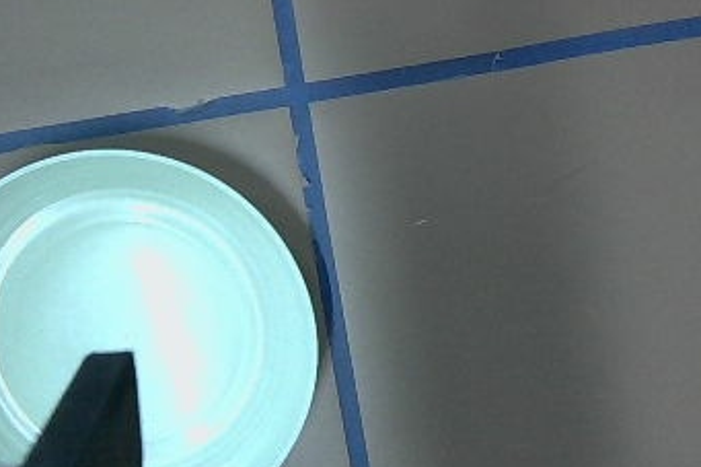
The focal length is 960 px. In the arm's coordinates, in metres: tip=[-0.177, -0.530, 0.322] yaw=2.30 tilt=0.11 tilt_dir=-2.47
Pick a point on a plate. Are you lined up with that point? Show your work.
Plate: pixel (89, 252)
Going straight down, the gripper lands at: (390, 158)
Gap right in the picture ~ -0.151 m
Gap up in the picture ~ -0.045 m
Picture right, in the arm's axes = (cos(yaw), sin(yaw)) = (cos(2.30), sin(2.30)) = (-0.666, 0.746)
Picture up, in the arm's axes = (-sin(yaw), cos(yaw)) = (-0.746, -0.666)
Move = gap right * picture right + gap up * picture up = -0.151 * (-0.666, 0.746) + (-0.045) * (-0.746, -0.666) = (0.134, -0.083) m
New position = tip + move = (-0.177, -0.530) + (0.134, -0.083) = (-0.043, -0.613) m
Length of the move = sqrt(0.134**2 + (-0.083)**2) = 0.158 m
Lined up (within 0.02 m)? 0.158 >= 0.02, so no
